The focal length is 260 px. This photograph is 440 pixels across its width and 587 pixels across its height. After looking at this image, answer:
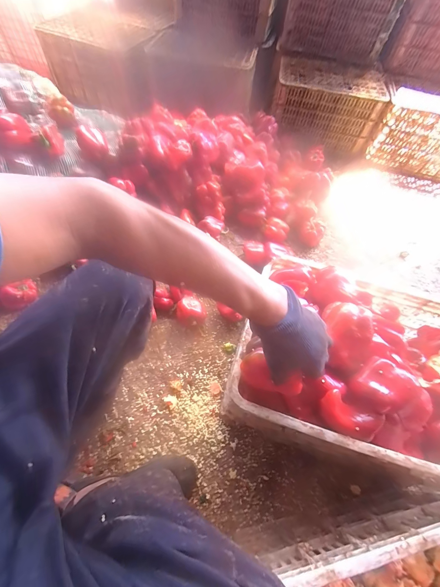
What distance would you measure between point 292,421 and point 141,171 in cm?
101.5

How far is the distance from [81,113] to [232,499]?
5.394 feet

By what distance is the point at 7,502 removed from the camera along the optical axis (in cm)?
32.2

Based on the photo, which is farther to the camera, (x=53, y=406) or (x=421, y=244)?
(x=421, y=244)

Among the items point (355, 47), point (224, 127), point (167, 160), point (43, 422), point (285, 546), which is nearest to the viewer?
point (43, 422)

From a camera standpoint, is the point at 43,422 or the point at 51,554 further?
the point at 43,422

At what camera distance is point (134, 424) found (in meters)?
0.651

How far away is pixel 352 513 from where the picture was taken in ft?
1.743

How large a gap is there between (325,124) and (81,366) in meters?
1.524

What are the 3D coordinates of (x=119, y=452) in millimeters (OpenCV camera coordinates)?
(-239, 376, 619)

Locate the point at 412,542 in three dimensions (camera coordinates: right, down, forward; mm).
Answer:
(260, 335, 352)

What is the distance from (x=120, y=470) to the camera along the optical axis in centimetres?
59.7

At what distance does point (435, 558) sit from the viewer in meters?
0.386

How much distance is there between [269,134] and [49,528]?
4.796 feet

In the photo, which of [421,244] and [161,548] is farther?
[421,244]

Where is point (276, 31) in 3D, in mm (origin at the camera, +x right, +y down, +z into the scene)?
(374, -1734, 1730)

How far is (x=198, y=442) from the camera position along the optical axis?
0.637 meters

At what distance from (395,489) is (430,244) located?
92.9 centimetres

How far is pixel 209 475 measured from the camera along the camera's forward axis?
60.6cm

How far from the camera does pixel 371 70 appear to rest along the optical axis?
54.66 inches

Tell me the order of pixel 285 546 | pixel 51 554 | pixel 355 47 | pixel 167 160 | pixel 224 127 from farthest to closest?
1. pixel 355 47
2. pixel 224 127
3. pixel 167 160
4. pixel 285 546
5. pixel 51 554

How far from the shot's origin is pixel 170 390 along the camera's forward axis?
27.20 inches

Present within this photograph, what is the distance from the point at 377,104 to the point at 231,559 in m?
1.620
